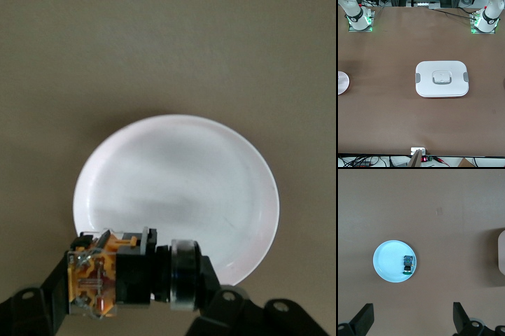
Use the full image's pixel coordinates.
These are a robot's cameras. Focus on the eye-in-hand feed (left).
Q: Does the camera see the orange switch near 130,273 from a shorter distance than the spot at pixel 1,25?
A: Yep
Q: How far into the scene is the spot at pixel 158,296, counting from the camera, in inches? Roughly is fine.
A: 5 in
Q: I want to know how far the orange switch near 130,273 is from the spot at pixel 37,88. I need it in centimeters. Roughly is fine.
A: 19 cm
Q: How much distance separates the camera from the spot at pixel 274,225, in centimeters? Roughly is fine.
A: 25 cm
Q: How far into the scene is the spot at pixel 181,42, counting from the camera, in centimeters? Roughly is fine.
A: 22 cm
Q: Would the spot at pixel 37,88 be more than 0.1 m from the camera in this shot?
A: Yep
